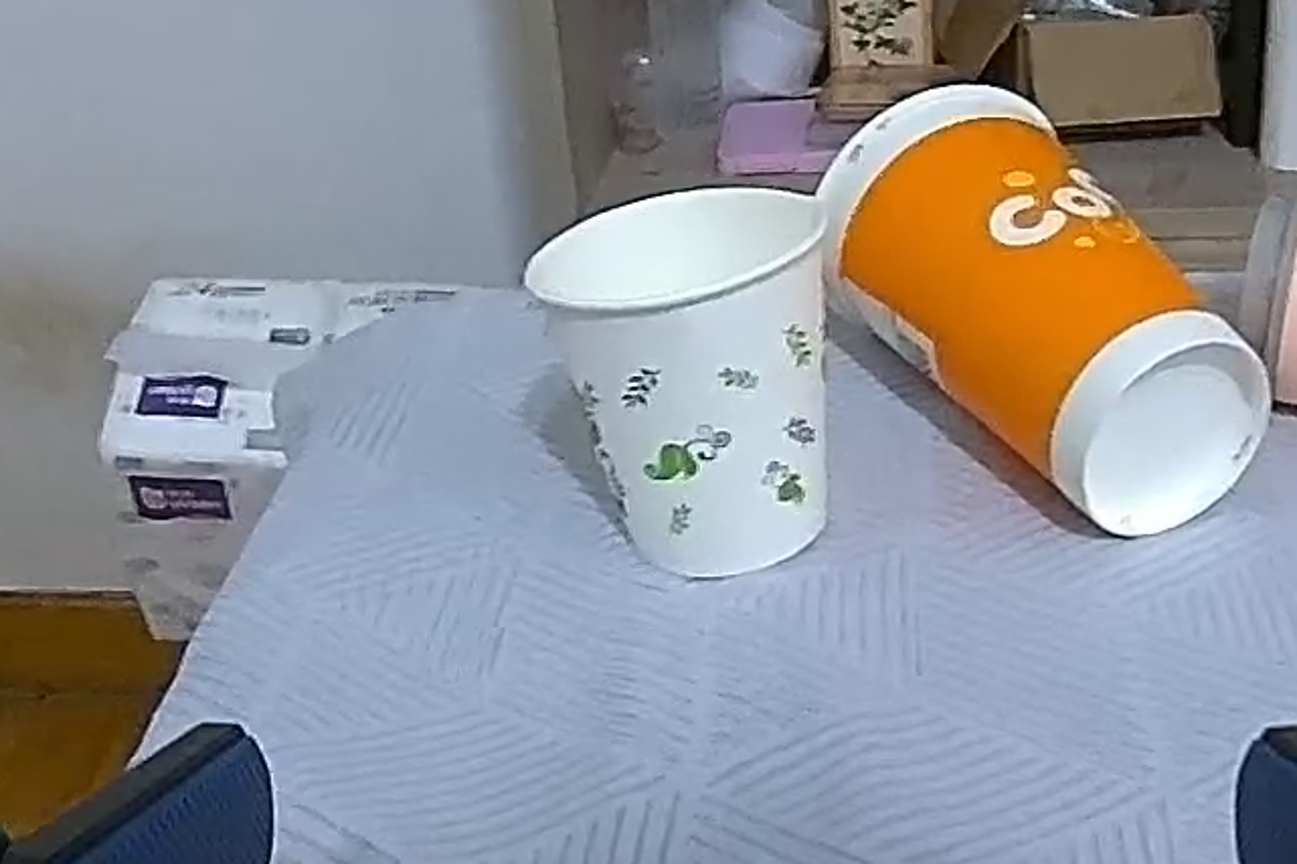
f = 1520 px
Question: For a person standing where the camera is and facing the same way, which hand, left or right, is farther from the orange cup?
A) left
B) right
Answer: A) left

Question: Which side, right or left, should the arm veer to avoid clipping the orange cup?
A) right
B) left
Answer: B) left

